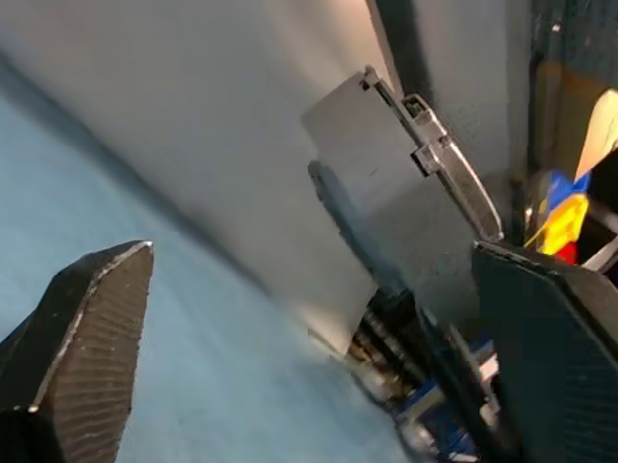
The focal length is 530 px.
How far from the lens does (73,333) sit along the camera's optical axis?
2.58 inches

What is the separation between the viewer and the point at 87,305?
7.1cm

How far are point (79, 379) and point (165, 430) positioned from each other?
264 millimetres

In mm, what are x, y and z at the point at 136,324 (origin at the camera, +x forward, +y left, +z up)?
(94, 31, -17)

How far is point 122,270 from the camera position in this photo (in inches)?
3.36

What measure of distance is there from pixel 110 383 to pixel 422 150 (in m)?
0.085

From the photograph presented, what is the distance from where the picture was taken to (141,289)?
9.8 centimetres

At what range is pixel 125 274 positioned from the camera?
8.7cm

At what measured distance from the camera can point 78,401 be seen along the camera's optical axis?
66 millimetres

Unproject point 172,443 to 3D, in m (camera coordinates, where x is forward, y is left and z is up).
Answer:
(0.301, 0.078, -0.122)

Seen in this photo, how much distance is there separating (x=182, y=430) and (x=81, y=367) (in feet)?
0.922

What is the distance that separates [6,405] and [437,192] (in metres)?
0.100

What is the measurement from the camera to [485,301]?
0.338 ft

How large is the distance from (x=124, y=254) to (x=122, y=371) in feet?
0.063

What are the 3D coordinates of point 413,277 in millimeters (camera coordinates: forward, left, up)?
(135, -26, -11)

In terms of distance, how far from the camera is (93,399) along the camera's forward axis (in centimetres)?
7.1

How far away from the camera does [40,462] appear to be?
6.0 centimetres
